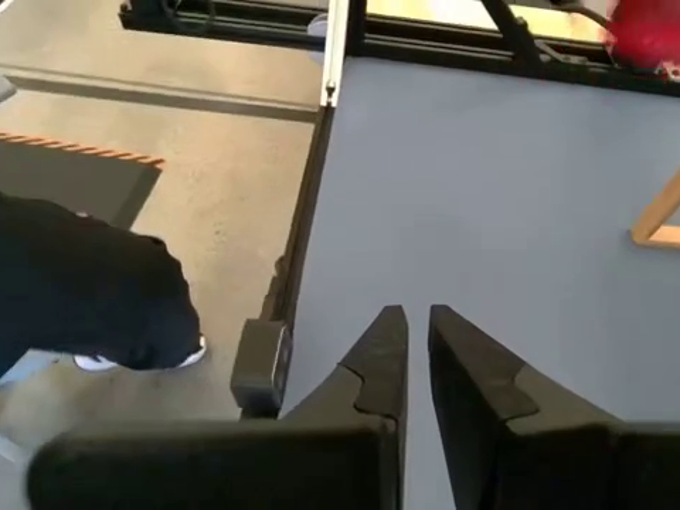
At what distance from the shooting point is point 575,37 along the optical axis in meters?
0.579

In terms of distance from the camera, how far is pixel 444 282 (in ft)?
1.241

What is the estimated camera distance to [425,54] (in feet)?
1.813

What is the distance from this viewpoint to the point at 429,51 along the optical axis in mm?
550

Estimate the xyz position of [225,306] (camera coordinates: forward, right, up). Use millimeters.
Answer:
(1269, -307, -140)

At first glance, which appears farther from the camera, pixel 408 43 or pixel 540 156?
pixel 408 43

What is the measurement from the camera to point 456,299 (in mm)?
370

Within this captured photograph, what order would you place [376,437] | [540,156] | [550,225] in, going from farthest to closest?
[540,156]
[550,225]
[376,437]

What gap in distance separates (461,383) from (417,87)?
51.0 centimetres

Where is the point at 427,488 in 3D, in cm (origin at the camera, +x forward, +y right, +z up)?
(28.9, 5.6, -14.8)

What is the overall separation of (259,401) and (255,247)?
112.4cm

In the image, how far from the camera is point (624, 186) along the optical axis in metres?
0.450

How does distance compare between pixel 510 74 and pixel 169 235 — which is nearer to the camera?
pixel 510 74

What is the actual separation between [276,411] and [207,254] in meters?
1.132

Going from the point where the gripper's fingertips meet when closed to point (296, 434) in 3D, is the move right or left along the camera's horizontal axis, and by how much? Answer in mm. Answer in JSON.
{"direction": "left", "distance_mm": 20}

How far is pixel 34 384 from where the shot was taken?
44.20 inches

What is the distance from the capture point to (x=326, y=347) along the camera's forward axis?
34.3 cm

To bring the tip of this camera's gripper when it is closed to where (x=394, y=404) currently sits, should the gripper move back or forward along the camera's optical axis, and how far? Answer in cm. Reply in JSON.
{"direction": "back", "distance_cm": 4.5}

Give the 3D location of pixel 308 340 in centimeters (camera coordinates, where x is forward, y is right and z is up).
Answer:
(34.6, -2.3, -6.4)

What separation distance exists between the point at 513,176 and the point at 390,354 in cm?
42.1

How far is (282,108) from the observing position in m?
1.776

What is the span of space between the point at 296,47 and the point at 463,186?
28.4cm

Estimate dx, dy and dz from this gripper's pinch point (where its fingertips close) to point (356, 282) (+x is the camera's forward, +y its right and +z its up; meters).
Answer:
(0.267, -0.003, -0.005)

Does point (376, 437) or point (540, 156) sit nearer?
point (376, 437)

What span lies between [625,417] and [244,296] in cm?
107.9

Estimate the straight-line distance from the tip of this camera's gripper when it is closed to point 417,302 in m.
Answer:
0.263

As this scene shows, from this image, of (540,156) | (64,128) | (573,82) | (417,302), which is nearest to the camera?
(417,302)
